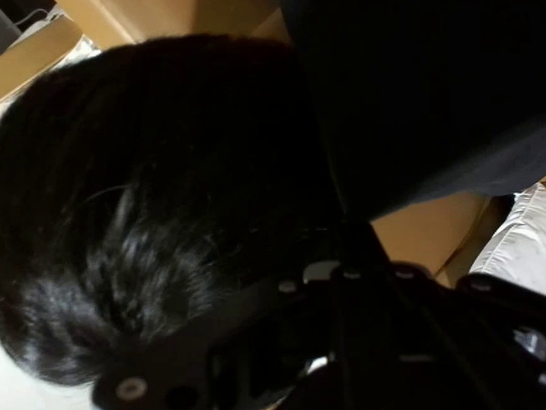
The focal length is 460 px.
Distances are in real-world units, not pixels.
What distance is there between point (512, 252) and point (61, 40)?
1052mm

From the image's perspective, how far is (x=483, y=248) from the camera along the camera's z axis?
42.90 inches

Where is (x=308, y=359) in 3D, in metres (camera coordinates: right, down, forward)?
(0.009, 0.042, 0.125)

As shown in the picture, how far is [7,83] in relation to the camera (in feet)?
2.981

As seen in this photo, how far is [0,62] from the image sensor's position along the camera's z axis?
0.914m

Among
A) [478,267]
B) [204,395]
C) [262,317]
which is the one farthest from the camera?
[478,267]

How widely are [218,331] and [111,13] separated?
0.770 meters

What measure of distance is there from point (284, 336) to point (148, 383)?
4.2cm

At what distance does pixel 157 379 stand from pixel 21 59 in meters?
1.031

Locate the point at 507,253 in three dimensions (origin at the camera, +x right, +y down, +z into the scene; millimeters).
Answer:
(492, 102, 978)

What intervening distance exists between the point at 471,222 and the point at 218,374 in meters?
1.155

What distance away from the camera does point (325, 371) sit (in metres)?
0.095

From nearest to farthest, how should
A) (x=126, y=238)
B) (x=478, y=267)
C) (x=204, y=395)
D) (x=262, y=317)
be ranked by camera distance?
(x=204, y=395) < (x=262, y=317) < (x=126, y=238) < (x=478, y=267)

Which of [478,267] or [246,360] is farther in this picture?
[478,267]

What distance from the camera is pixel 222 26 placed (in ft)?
2.599

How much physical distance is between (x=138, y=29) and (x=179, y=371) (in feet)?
2.504

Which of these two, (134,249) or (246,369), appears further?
(134,249)

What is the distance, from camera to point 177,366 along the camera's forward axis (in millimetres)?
91

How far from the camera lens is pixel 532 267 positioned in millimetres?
968

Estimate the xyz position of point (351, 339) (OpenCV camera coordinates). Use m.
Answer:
(0.016, 0.027, 0.093)

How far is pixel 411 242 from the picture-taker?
1053mm

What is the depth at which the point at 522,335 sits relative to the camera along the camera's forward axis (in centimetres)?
12.5

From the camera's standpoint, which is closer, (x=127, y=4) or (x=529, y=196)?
(x=127, y=4)
